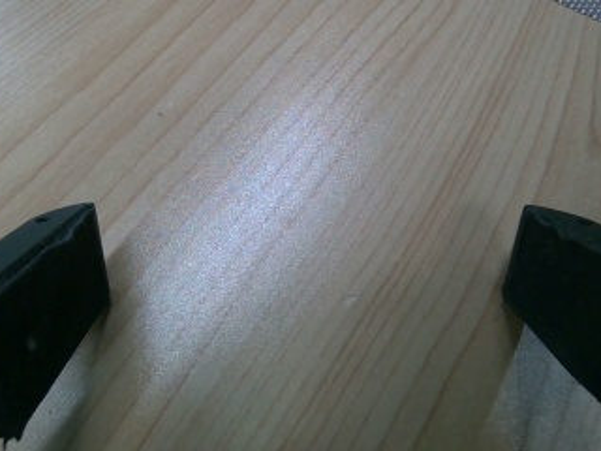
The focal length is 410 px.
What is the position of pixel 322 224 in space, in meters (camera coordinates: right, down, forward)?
(0.005, 0.000, 0.104)

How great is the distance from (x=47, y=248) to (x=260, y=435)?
0.183 ft

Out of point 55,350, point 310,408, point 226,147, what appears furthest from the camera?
point 226,147

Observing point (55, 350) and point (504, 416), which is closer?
point (55, 350)

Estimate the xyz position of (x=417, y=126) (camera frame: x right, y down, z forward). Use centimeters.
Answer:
(3.3, -2.8, 11.7)

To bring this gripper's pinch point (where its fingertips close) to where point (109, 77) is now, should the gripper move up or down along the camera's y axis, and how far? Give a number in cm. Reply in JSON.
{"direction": "up", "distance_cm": 3.9}

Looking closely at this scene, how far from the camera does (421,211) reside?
0.107 metres

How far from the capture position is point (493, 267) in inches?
4.03

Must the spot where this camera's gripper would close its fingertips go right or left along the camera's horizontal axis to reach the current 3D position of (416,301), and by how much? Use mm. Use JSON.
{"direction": "right", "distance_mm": 28}

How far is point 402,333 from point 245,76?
0.084 metres

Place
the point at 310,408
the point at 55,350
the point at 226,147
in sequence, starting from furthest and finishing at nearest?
1. the point at 226,147
2. the point at 310,408
3. the point at 55,350

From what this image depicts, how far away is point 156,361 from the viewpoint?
8.9 centimetres

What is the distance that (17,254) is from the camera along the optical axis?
62mm

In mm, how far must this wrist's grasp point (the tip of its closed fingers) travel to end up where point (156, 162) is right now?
40

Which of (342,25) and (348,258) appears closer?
(348,258)

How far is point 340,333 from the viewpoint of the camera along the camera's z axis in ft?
0.309

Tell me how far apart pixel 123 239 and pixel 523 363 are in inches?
3.88

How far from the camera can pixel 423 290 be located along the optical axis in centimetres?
9.9

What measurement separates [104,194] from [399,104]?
86 mm

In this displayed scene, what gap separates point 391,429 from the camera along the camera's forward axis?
0.087m

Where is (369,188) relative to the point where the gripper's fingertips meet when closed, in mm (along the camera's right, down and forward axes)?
(19, -5, 1)

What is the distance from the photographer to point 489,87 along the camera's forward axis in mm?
124

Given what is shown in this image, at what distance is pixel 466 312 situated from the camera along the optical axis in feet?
0.320

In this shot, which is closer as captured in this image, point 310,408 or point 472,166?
point 310,408

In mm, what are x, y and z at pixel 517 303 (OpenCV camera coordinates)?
(48, 17, 93)

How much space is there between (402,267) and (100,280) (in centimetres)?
6.9
